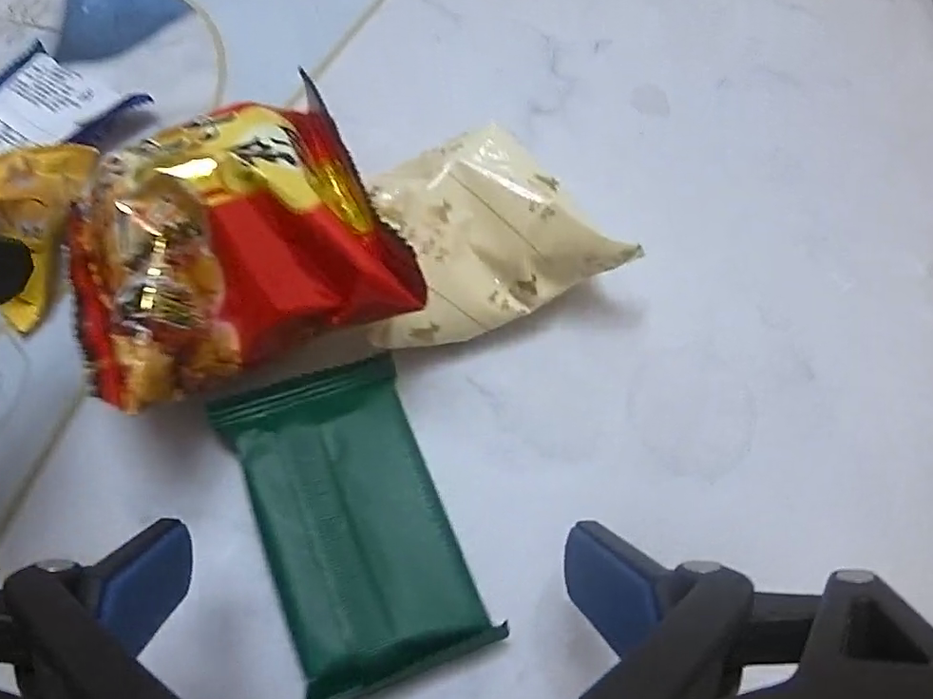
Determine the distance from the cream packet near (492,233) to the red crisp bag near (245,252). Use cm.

About 7.0 cm apart.

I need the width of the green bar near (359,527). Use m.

0.047 m or so.

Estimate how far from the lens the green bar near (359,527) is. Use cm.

17.6 cm, roughly.

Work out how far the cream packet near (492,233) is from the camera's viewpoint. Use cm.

About 19.6 cm from the camera.

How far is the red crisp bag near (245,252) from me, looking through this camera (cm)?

Looks like 17.2 cm.

